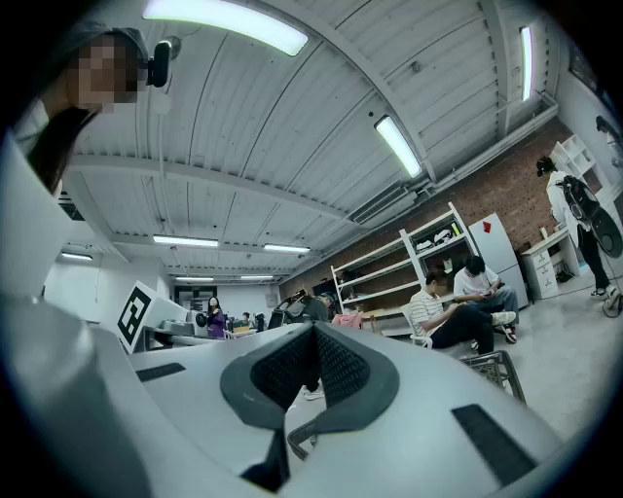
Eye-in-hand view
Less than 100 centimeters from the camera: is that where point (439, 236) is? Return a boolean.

false

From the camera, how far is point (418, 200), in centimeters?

Somewhere near 266.9 centimeters.

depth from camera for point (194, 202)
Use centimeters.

About 195.3 centimeters from the camera.

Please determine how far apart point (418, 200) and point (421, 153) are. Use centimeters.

Straight line: 122.0 centimeters.

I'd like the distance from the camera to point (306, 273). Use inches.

Estimated at 225.0 inches.

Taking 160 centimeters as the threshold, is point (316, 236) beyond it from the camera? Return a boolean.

true

